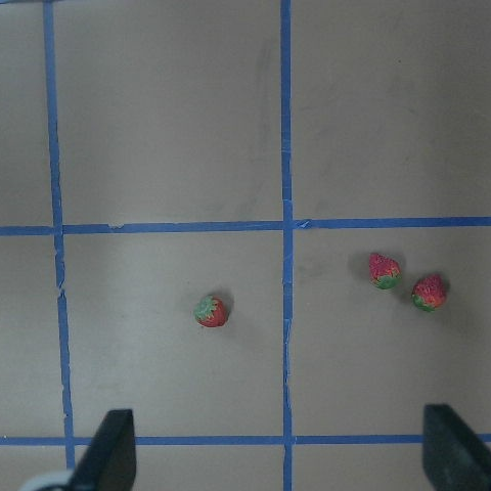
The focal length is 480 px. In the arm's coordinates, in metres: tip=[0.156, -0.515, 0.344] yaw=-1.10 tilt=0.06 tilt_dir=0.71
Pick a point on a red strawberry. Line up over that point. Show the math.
Red strawberry: pixel (428, 296)
Spot straight below the gripper: (259, 287)
Gap right in the image ≈ 0.165 m
Gap up in the image ≈ -0.010 m
Image right, in the arm's axes = (cos(yaw), sin(yaw)) = (cos(-1.10), sin(-1.10)) = (0.454, -0.891)
Image up, in the arm's axes = (-sin(yaw), cos(yaw)) = (0.891, 0.454)
Move = gap right × image right + gap up × image up = 0.165 × (0.454, -0.891) + (-0.010) × (0.891, 0.454) = (0.066, -0.152) m
Goal = tip + move = (0.156, -0.515) + (0.066, -0.152) = (0.222, -0.667) m
Distance to move = √(0.066² + (-0.152)²) = 0.166 m
Already lined up (within 0.02 m)? 0.166 ≥ 0.02, so no
